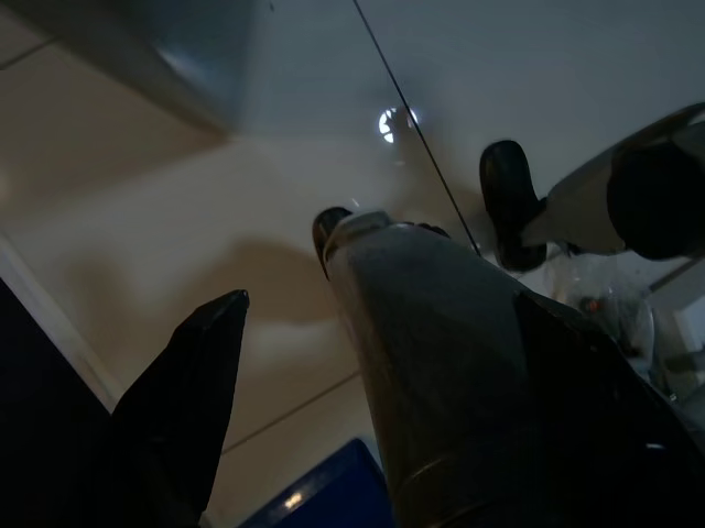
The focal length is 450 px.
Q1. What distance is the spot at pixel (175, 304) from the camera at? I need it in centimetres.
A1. approx. 59.8 centimetres

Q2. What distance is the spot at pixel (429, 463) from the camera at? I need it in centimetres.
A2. approx. 10.0 centimetres

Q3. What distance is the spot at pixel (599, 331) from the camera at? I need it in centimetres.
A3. approx. 8.5 centimetres

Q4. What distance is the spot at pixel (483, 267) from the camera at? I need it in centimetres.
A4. approx. 18.6 centimetres

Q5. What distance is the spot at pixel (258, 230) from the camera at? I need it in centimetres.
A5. approx. 59.9 centimetres

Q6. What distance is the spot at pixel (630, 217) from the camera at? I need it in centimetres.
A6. approx. 31.7 centimetres

